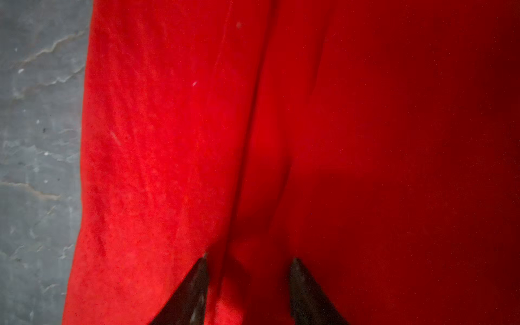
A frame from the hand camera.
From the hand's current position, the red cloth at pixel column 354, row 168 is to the right.
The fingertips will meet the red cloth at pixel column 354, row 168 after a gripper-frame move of 0.052 m right, 0.045 m up and 0.016 m forward.
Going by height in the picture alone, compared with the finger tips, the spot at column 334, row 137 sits higher.
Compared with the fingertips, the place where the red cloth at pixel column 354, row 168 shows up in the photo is higher.
